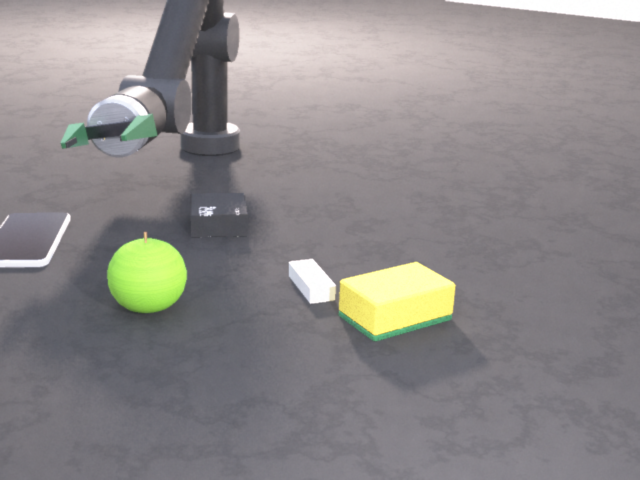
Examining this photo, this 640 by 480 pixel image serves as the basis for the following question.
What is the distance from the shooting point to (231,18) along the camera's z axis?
1.301 m

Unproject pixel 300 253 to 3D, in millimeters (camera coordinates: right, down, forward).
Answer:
(-23, 16, 991)

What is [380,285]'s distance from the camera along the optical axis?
0.819 metres

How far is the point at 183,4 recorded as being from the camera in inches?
46.85

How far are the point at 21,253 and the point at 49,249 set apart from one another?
0.031 meters

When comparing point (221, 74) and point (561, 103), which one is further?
point (561, 103)

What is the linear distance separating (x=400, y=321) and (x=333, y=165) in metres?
0.565

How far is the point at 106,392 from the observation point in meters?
0.699

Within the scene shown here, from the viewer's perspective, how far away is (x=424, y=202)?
3.864ft

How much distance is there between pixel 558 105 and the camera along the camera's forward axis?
1802 millimetres

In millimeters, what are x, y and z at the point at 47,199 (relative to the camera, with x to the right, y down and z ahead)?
(-370, -55, 1136)

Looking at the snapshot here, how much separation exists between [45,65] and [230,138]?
34.89 inches

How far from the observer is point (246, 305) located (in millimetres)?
858

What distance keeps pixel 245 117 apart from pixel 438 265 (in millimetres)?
743

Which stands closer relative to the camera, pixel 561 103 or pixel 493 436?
pixel 493 436

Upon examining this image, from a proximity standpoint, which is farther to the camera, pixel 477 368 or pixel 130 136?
pixel 130 136

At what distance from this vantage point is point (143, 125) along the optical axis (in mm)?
971
